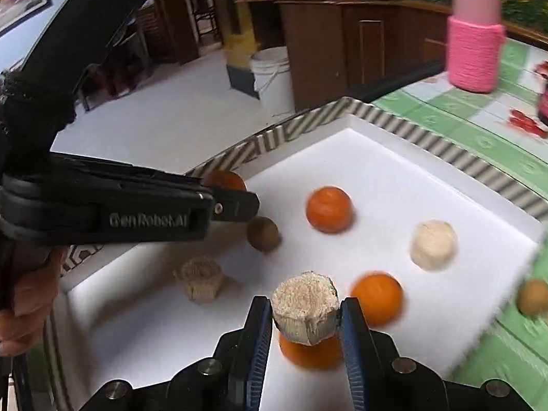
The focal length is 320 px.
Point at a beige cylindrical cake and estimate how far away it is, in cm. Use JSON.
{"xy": [306, 308], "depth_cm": 11.1}
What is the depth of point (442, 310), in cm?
17.5
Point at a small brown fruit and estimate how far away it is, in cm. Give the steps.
Pixel: (264, 234)
Opposite edges: (251, 246), (274, 223)
Apparent size = √((274 − 251)² + (246 − 223)²) = 33 px
Real size ≈ 2.2 cm
Depth = focal length × real size / apparent size = 320 × 2.2 / 33 = 21.3 cm
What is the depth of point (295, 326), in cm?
11.3
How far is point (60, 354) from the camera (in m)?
0.152
